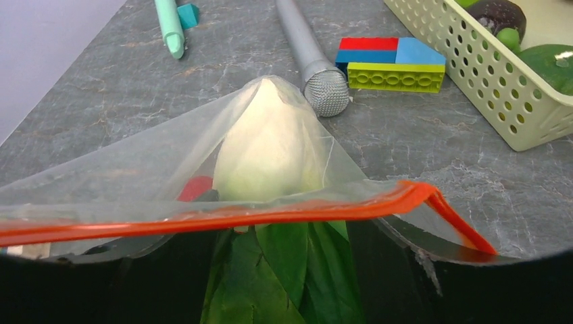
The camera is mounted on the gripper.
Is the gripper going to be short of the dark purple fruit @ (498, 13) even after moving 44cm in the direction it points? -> No
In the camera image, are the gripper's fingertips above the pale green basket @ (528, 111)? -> No
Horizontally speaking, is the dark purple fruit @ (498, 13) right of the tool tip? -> Yes
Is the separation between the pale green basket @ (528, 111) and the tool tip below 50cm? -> Yes
